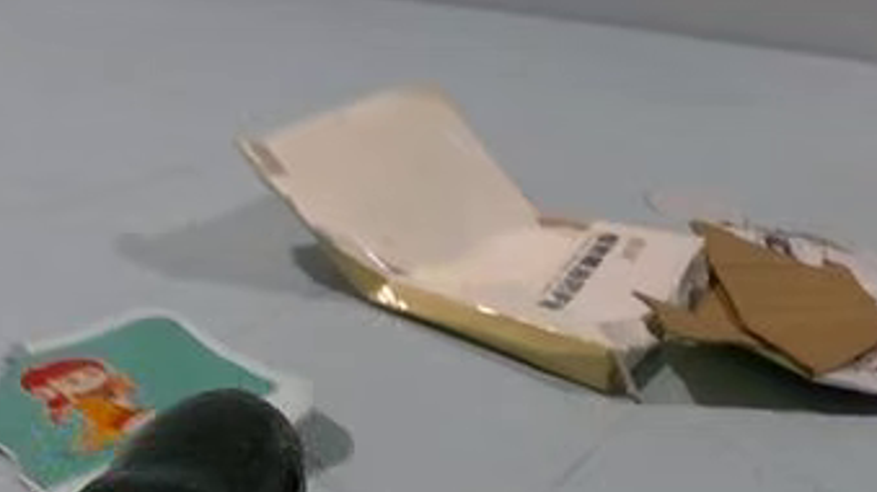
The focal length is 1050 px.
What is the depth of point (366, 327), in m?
0.338
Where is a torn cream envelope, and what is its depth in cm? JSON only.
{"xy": [391, 179], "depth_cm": 38.0}
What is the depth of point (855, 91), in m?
0.817
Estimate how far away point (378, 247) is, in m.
0.351
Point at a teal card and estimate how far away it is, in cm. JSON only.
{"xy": [76, 394], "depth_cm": 27.4}
